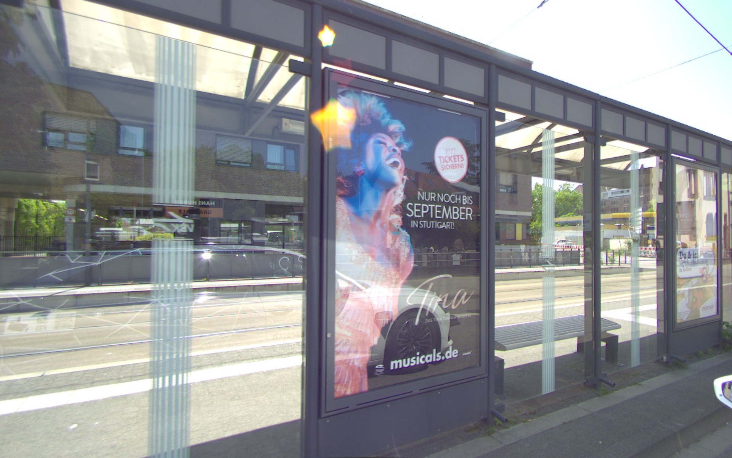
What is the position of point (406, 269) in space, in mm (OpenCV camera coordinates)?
(234, 225, 2322)

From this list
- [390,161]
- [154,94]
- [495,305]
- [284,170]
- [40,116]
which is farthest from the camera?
[284,170]

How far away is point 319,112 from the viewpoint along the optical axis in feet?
6.69

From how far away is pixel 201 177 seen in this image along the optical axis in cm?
2081

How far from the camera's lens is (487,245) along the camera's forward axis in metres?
2.68

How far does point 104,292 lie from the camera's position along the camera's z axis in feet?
29.4

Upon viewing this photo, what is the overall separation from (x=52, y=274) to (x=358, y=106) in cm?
1190

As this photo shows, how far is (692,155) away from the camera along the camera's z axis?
14.7 ft

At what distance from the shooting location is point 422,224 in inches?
95.1

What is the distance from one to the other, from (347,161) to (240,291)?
9156 millimetres

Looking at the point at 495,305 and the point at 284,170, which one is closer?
the point at 495,305

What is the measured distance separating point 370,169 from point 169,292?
29.9 ft

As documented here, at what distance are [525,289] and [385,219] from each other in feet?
36.0

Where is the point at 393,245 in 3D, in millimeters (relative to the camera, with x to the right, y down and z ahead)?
(150, 83, 2311)

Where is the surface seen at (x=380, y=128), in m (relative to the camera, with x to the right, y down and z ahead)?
(0.07, -0.60, 2.26)

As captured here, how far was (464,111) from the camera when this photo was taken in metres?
2.60

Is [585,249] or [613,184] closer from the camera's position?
[585,249]

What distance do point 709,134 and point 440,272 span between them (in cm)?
571

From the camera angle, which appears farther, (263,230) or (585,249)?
(263,230)

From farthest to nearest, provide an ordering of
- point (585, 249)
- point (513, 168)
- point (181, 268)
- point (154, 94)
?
point (181, 268) > point (513, 168) > point (585, 249) > point (154, 94)

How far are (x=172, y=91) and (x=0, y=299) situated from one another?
31.5ft

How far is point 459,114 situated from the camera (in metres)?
2.59

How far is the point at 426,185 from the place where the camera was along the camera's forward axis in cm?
246
